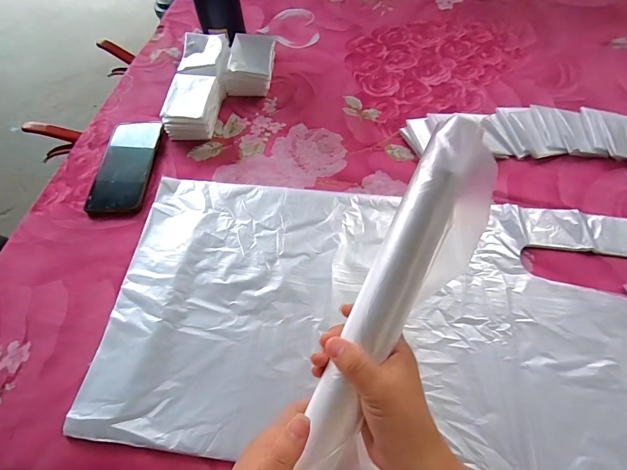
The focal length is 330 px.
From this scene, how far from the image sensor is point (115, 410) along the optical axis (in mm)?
327

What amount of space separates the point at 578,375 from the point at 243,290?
0.353 meters

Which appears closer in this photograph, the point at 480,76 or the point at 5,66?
the point at 480,76

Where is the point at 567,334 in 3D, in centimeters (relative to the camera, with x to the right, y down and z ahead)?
(26.3, 10.4, 34.7)

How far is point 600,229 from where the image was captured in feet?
1.311

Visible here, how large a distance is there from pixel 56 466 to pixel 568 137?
0.712m

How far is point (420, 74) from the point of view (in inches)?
21.88

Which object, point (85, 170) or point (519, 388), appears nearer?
point (519, 388)

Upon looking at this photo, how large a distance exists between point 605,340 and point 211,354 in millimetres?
407

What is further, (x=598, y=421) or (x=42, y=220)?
(x=42, y=220)

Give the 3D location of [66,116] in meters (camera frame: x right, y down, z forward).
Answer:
(-0.996, -0.480, 1.349)

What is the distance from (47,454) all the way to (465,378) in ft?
1.362

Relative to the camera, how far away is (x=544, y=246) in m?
0.397

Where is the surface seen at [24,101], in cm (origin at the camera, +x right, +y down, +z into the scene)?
(-124.5, -57.4, 143.8)

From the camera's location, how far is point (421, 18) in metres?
0.622

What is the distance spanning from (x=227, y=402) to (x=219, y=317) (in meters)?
0.087

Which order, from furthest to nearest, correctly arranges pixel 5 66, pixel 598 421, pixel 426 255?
pixel 5 66 > pixel 598 421 > pixel 426 255

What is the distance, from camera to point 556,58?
22.04 inches

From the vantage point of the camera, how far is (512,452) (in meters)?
0.300

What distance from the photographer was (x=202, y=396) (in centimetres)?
33.1

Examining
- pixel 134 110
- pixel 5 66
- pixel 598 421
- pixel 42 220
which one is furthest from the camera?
pixel 5 66

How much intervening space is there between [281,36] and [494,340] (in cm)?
59.6

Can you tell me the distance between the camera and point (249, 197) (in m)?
0.440
